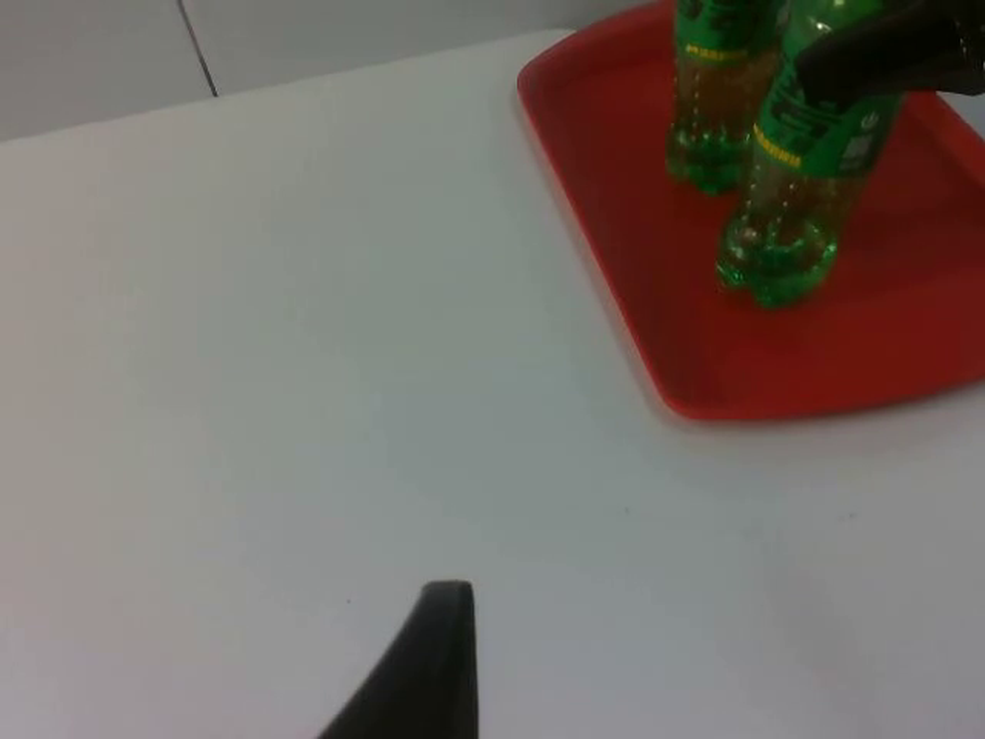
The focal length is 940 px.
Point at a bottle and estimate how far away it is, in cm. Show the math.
Location: (816, 150)
Edge pixels: (752, 128), (870, 168)
Size in the image = √((870 − 752)² + (168 − 128)²) = 125 px
Real size ≈ 6.0 cm
Depth = focal length × real size ÷ size in the image = 940 × 6.0 ÷ 125 = 45.1 cm
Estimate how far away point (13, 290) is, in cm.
61.0
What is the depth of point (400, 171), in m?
0.651
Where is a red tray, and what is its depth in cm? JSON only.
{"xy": [890, 331], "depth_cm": 51.6}
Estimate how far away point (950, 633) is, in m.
0.409
